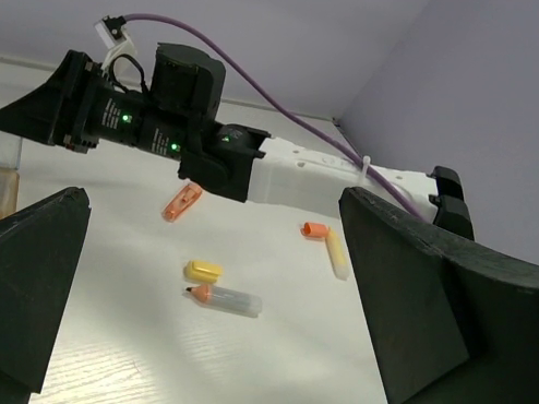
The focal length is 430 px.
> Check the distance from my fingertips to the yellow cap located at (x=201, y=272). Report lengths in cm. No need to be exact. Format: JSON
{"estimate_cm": 41}
